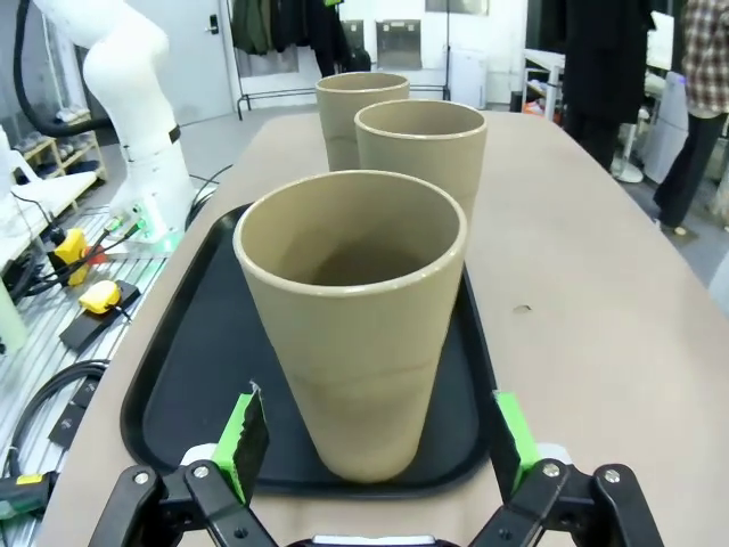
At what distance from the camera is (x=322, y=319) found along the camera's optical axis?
0.127m

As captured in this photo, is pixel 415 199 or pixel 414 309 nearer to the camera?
pixel 414 309

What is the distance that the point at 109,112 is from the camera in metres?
0.540

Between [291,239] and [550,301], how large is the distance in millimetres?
254

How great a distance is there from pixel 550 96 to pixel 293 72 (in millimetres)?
2434

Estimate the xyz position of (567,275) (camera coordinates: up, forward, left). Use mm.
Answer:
(11, 370, -195)

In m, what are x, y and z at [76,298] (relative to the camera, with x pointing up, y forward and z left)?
(-0.021, 0.601, 0.511)

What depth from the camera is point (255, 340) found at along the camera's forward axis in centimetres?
32.3

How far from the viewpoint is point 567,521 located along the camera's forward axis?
0.281 ft

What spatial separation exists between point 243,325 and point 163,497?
0.253 m

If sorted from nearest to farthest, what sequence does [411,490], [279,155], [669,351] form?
1. [411,490]
2. [669,351]
3. [279,155]

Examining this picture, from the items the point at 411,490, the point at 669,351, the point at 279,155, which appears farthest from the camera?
the point at 279,155

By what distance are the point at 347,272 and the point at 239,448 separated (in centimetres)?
12.4

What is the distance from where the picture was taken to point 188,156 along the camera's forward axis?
3.016 m

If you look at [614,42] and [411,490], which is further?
[614,42]

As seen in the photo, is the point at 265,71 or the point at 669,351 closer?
the point at 669,351

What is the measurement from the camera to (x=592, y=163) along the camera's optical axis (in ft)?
1.920

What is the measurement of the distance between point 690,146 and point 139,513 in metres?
2.487

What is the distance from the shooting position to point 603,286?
13.97 inches

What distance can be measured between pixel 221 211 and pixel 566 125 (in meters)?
2.080

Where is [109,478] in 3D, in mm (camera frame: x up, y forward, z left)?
(-132, 224, 178)

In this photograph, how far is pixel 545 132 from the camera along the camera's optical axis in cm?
68.7

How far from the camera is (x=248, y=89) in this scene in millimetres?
3672
